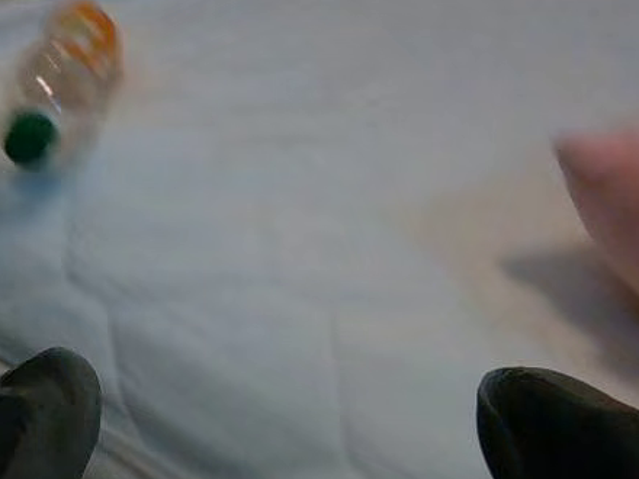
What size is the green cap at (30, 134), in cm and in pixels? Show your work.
Physical size ~ 3.5 cm
Opposite edges: (13, 160), (44, 114)
Apparent size = sqrt((44 - 13)**2 + (160 - 114)**2) = 55 px
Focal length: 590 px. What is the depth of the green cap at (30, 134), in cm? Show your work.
Depth = focal length * physical size / apparent size = 590 * 3.5 / 55 = 37.5 cm
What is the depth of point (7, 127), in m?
0.366
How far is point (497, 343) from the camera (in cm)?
31.1
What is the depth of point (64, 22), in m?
0.422
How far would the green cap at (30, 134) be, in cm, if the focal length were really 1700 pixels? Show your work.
Depth = focal length * physical size / apparent size = 1700 * 3.5 / 55 = 108.2 cm
